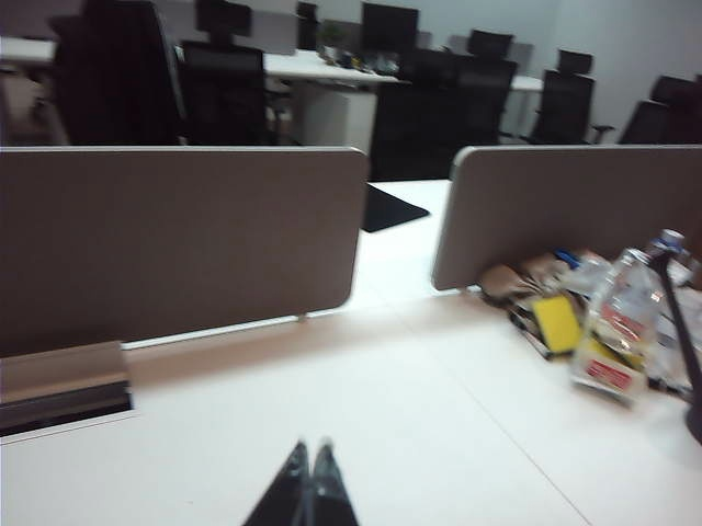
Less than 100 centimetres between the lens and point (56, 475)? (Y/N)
Y.

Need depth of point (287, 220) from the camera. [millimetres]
837 millimetres.

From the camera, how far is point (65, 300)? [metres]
0.73 metres.

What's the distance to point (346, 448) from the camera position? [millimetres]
717 millimetres.

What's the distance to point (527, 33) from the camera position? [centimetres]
512 centimetres.

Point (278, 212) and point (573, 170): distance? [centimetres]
65 centimetres.

